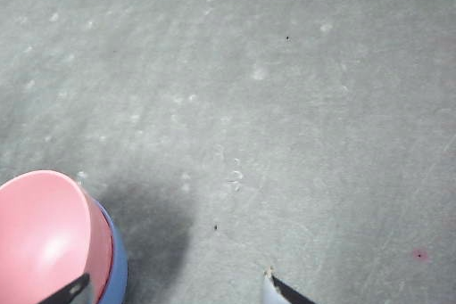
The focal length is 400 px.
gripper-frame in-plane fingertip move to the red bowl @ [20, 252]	Left by 141 millimetres and down by 97 millimetres
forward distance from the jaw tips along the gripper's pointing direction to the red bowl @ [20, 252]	208 millimetres
